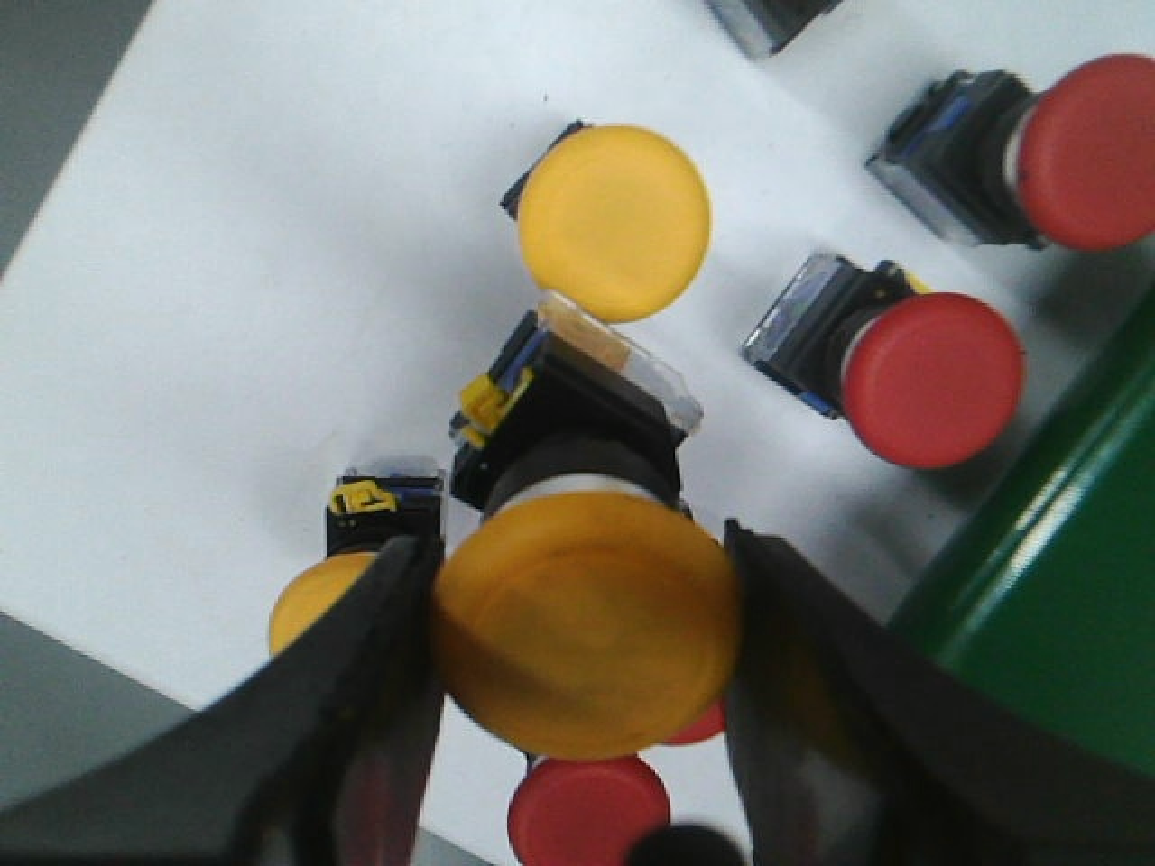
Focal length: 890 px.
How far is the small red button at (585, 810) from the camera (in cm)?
20.7
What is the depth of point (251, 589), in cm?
26.6
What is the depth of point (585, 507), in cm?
10.5
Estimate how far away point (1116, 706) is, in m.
0.219
